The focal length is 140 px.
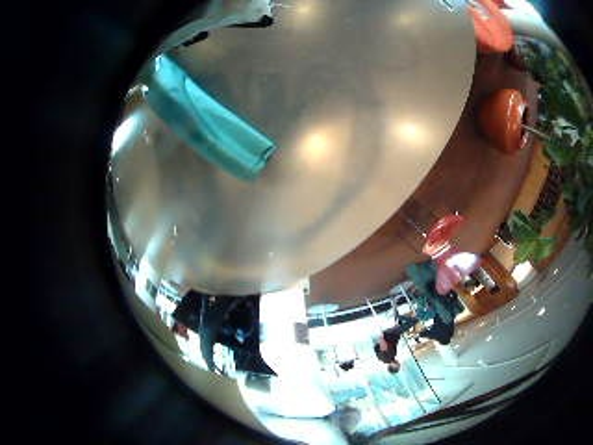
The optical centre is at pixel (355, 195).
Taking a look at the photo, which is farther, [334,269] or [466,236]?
[466,236]

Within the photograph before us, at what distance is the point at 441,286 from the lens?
2.899 ft

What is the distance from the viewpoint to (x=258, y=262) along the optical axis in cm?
14.1

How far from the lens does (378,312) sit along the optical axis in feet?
8.171

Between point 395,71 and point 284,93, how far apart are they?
0.088m

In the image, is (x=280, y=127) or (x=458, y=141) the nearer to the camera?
(x=280, y=127)

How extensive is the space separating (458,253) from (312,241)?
1460mm

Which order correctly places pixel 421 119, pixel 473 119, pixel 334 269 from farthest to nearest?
pixel 334 269, pixel 473 119, pixel 421 119

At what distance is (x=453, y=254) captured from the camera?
105.3cm

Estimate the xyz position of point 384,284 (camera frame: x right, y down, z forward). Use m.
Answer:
(0.509, 1.581, 2.195)

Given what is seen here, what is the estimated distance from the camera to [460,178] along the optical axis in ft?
4.444

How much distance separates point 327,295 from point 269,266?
2.216 metres

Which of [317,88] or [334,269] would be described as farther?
[334,269]

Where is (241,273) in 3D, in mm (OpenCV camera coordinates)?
(-161, 109, 143)

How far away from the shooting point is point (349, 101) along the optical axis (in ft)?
0.298

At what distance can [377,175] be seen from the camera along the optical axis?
13.2cm

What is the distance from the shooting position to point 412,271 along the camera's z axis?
196.3 cm

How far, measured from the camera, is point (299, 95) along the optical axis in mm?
79

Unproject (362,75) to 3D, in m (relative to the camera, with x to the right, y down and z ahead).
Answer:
(0.005, -0.090, 0.082)

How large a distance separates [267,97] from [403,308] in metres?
3.793

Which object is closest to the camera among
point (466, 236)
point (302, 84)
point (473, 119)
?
point (302, 84)

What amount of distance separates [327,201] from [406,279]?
2.987 metres

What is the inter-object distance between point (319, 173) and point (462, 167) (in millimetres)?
1694
